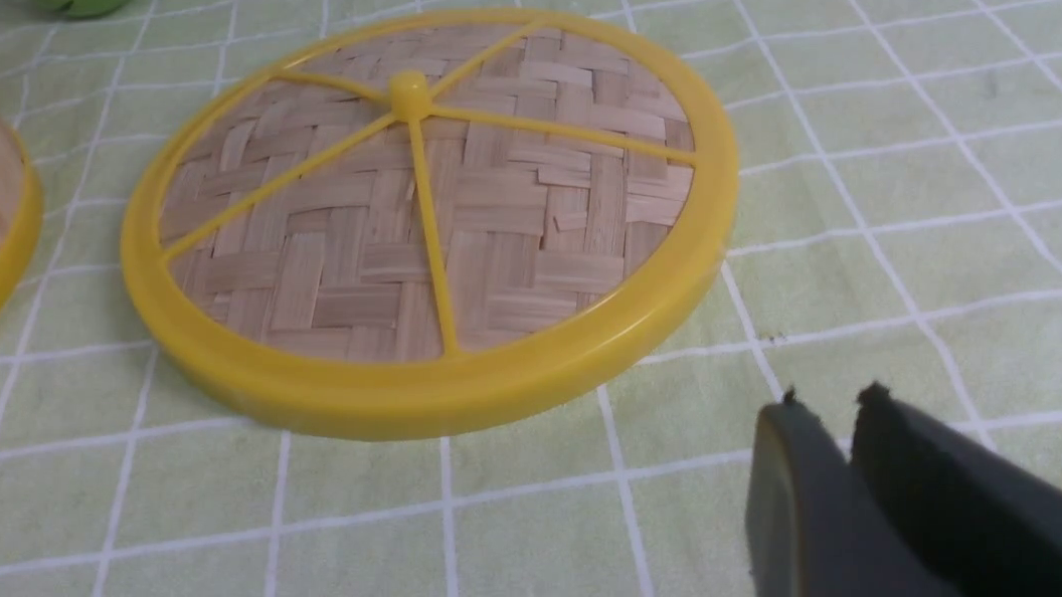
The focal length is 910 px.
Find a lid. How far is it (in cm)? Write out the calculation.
Position in the image: (430, 188)
Edges: (156, 227), (732, 151)
Span in the image = sqrt((732 - 156)^2 + (227 - 151)^2) = 581 px
True span: about 20.3 cm
Distance from the camera = focal length * true span / span in the image = 910 * 20.3 / 581 = 31.8 cm
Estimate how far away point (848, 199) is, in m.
0.32
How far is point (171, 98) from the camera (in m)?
0.43
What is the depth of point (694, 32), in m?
0.40
